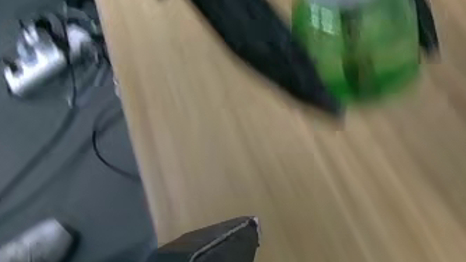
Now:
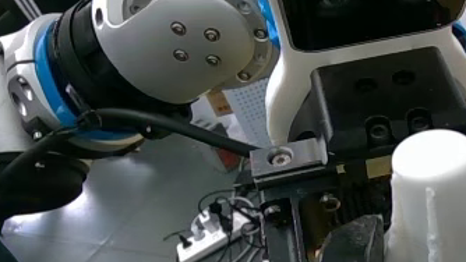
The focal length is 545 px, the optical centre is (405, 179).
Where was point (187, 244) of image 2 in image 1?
[16, 69]
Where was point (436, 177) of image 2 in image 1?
moved
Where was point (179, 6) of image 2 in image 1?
out of view
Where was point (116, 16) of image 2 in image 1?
out of view
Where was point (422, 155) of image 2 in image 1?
moved
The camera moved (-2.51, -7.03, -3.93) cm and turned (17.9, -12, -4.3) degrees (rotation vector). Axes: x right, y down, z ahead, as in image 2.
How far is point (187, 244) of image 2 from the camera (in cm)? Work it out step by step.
Same point in image 1: (16, 69)
Lens distortion: too large to triangulate
Depth by eye: about 144.7 cm
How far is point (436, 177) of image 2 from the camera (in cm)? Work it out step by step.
Same point in image 1: it moved, so can't triangulate
Depth by eye: about 7.8 cm
